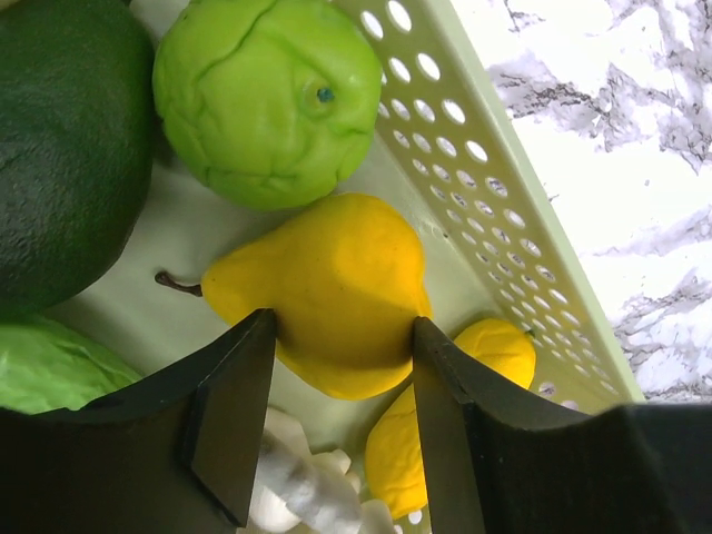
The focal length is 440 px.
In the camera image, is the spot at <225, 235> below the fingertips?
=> no
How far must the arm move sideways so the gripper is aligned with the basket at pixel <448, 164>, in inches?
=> right 1.5 inches
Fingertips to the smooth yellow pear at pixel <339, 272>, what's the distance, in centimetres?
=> 2.2 centimetres
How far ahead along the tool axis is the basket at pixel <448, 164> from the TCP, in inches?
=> 1.9 inches
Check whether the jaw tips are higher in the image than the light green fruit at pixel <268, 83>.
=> no
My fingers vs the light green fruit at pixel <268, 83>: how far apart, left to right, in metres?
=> left 0.016 metres
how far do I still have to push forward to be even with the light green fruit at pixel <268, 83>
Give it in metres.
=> 0.022 metres
